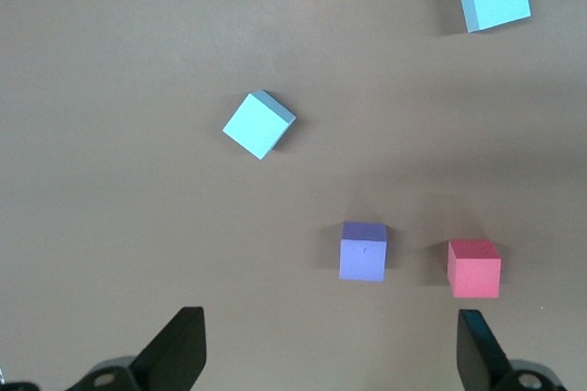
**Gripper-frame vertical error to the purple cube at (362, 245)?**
Down: 7.1 cm.

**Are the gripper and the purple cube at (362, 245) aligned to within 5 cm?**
Nope.

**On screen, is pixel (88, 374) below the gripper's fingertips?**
Yep.

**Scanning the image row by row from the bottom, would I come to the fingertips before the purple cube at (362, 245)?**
Yep.

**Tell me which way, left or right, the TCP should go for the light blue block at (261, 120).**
Left.

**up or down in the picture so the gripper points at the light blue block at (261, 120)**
Up.

